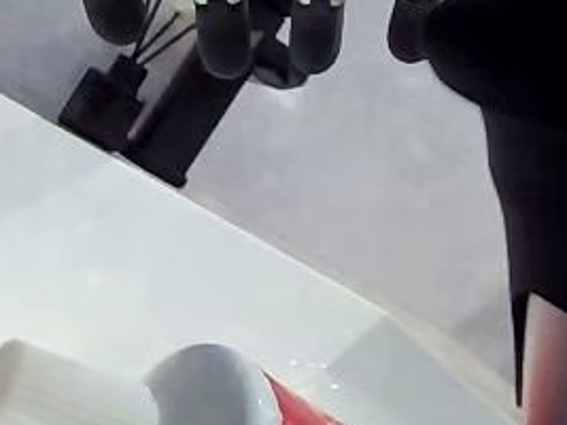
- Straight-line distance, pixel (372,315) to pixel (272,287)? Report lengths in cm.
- The real-world distance between pixel (372,315) and pixel (272,287) is approximately 9.0 centimeters.
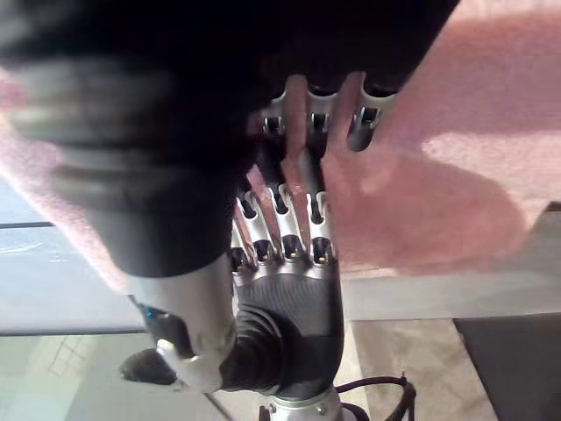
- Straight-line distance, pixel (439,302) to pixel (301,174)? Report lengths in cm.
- The real-world distance between pixel (439,302) and pixel (301,174) is approximately 32.2 centimeters.
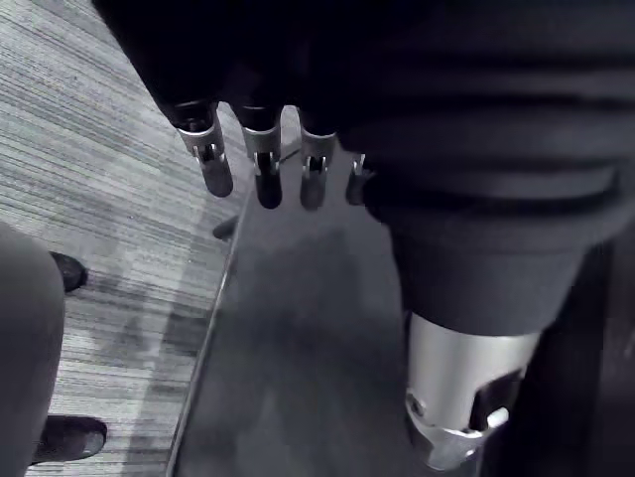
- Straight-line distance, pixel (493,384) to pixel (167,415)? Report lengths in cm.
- The real-world distance between pixel (493,384) and pixel (167,415) is approximately 68.7 centimeters.
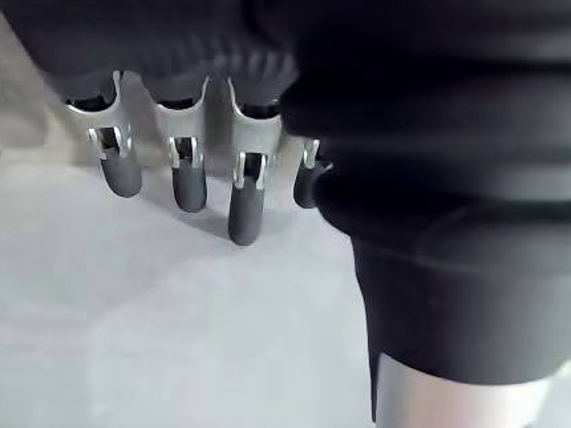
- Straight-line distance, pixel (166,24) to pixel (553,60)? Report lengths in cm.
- The real-world distance between pixel (166,24) and pixel (553,60) is approximately 5.4 centimeters.
